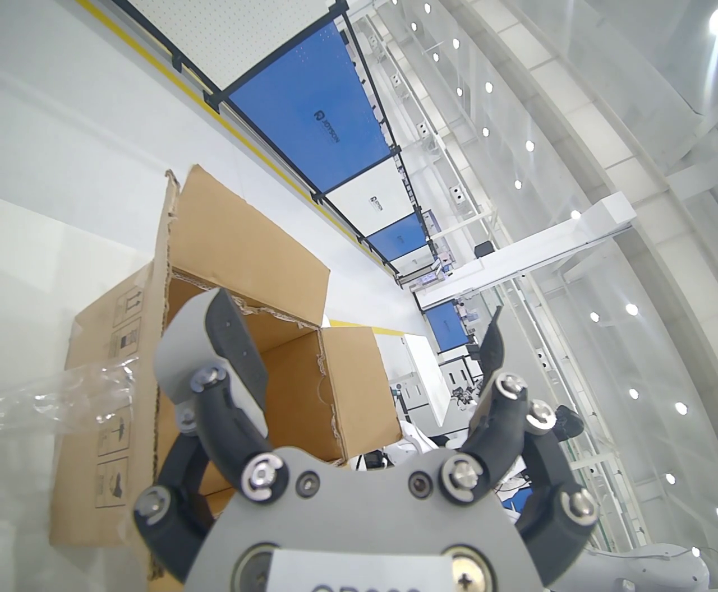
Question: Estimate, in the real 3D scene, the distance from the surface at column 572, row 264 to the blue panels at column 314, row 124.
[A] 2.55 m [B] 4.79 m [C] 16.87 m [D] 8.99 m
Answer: D

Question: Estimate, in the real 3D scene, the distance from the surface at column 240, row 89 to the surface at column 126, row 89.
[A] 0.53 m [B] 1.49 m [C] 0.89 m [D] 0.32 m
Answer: C

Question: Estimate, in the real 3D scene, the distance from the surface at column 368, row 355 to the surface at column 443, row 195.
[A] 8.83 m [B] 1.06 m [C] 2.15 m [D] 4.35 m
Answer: A

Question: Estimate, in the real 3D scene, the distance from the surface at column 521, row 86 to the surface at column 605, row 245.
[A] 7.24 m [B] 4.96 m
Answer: B

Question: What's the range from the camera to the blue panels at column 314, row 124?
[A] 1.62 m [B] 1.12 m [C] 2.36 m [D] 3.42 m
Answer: C

